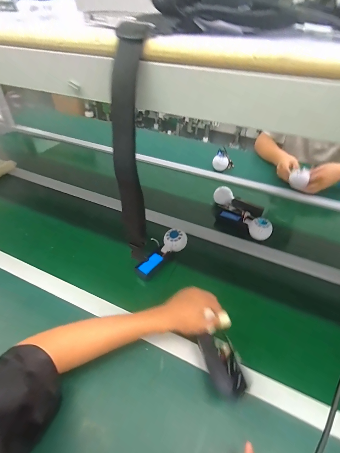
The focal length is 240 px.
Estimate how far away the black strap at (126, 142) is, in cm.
28.3
